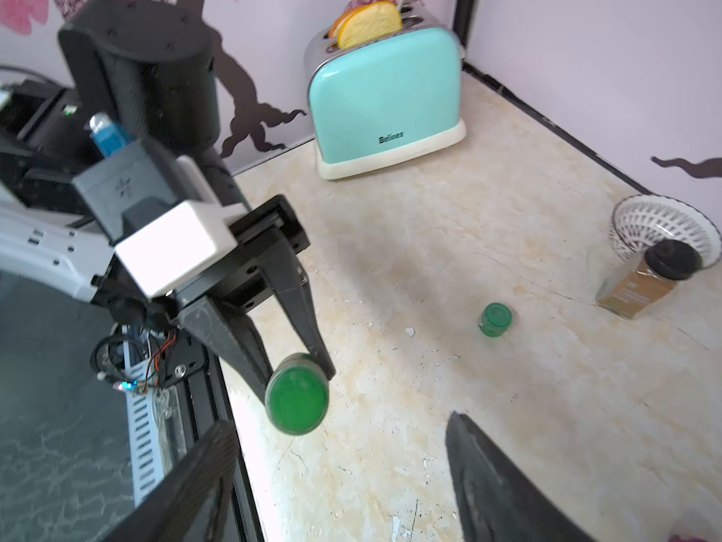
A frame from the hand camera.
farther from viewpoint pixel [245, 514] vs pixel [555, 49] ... pixel [555, 49]
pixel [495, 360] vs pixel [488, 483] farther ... pixel [495, 360]
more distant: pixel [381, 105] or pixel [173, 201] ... pixel [381, 105]
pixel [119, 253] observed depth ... 9.5 cm
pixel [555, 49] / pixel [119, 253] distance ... 75.1 cm
